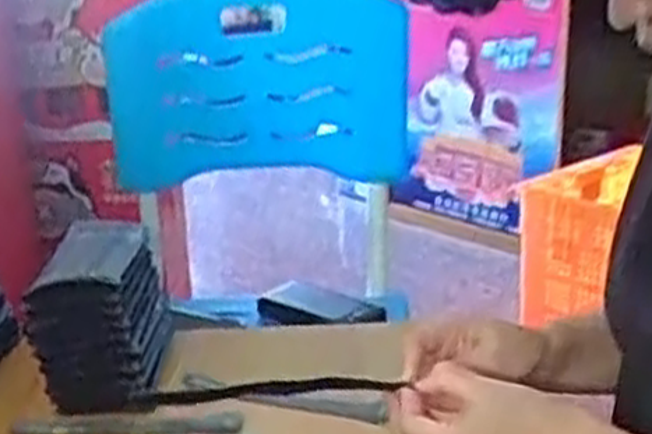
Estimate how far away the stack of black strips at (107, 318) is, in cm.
97.8
